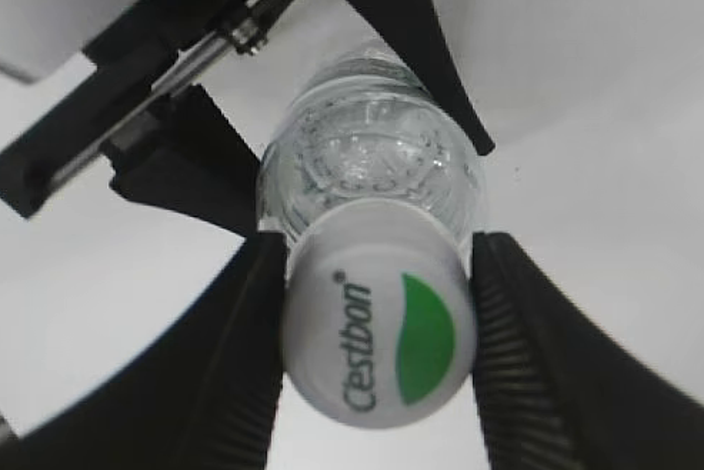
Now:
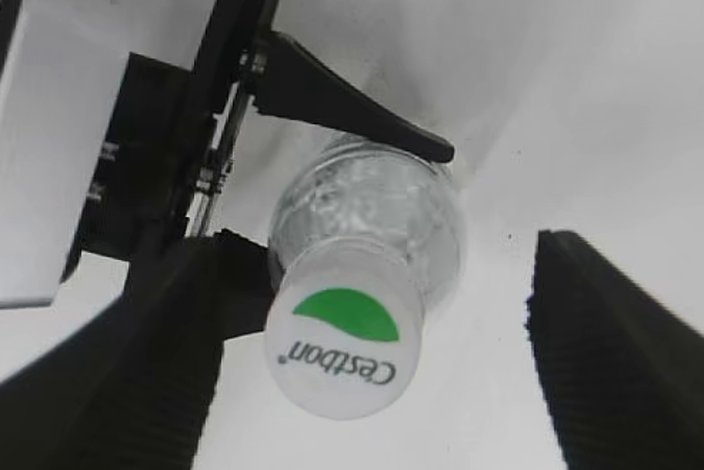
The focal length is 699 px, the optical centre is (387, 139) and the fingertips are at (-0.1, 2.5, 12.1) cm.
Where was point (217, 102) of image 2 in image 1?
out of view
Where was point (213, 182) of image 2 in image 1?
[252, 40]
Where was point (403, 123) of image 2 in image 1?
[461, 91]
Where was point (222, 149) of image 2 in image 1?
[267, 4]
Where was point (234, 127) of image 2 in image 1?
out of view
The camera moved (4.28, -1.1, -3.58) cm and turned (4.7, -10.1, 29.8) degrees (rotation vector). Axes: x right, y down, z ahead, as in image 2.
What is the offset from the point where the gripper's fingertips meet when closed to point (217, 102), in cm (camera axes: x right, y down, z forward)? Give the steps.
Match in image 1: out of view, so can't triangulate
Depth ≈ 22.0 cm
Right of the camera = (x − centre x) × depth / focal length = (217 − 387) × 22.0 / 699 = -5.4 cm
Down from the camera = (y − centre y) × depth / focal length = (102 − 139) × 22.0 / 699 = -1.2 cm
From the fingertips = (right, down, depth) − fingertips = (-5.4, -1.2, 22.0) − (-0.1, 2.5, 12.1) = (-5.3, -3.7, 9.9) cm
Is that point where the fingertips would close? no
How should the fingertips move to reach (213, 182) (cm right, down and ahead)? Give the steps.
Match in image 1: (252, 40)
Lens distortion: small
Corrected for the turn = (252, 40) rotated by (-4.7, 10.1, -29.8) degrees = (356, 144)
Shift in x = 356 − 213 = 143 px
Pixels from centre = 356 − 387 = -31 px
Depth = (focal length × move right − pixels from centre × move ahead) / shift = (699 × 4.28 − (-31) × (-3.58)) / 143 = (2991.72 − 110.98) / 143 = 2880.74 / 143 = 20.1 cm
Right of the camera = (x − centre x) × depth / focal length = (213 − 387) × 20.1 / 699 = -5.0 cm
Down from the camera = (y − centre y) × depth / focal length = (182 − 139) × 20.1 / 699 = 1.2 cm
From the fingertips = (right, down, depth) − fingertips = (-5.0, 1.2, 20.1) − (-0.1, 2.5, 12.1) = (-4.9, -1.3, 8.0) cm
Is that point where the fingertips would close? no
